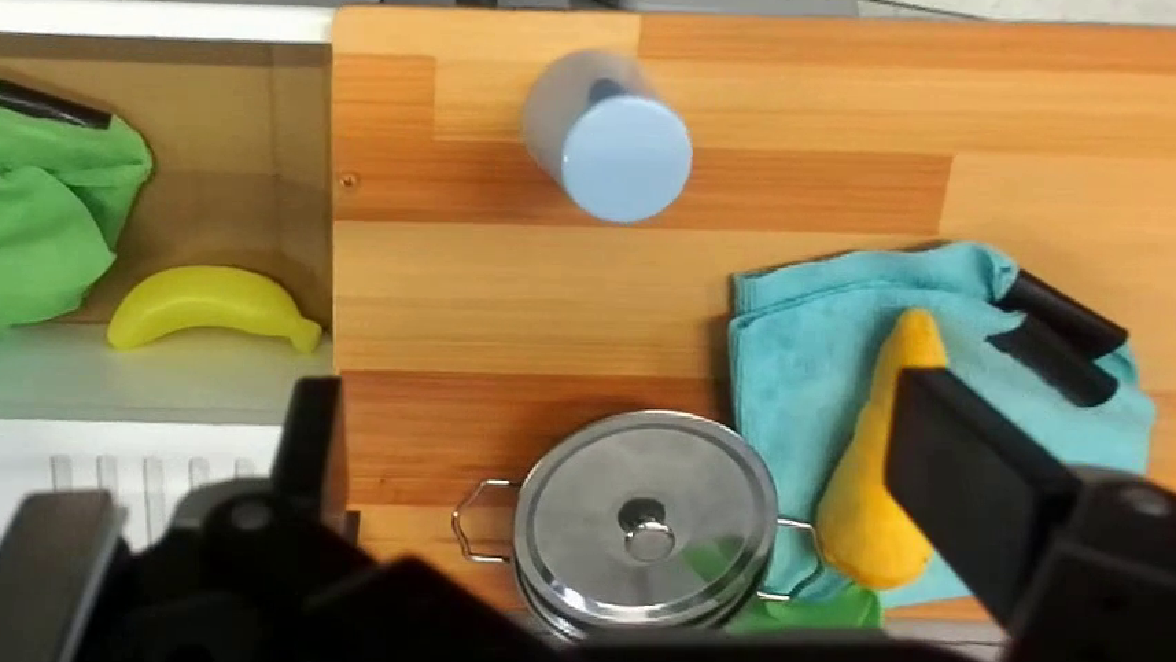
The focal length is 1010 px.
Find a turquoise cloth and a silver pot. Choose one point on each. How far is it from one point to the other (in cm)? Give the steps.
Turquoise cloth: pixel (814, 309), depth ≈ 37.4 cm
Silver pot: pixel (649, 508), depth ≈ 40.0 cm
Difference in the image plane ≈ 9.7 cm
Depth difference = 40.0 - 37.4 = 2.6 cm
Total distance = √(difference in the image plane² + depth difference²) = √(9.7² + 2.6²) = 10.0 cm
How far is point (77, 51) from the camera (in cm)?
43.0
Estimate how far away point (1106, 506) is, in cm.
10.6
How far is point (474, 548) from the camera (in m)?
0.42
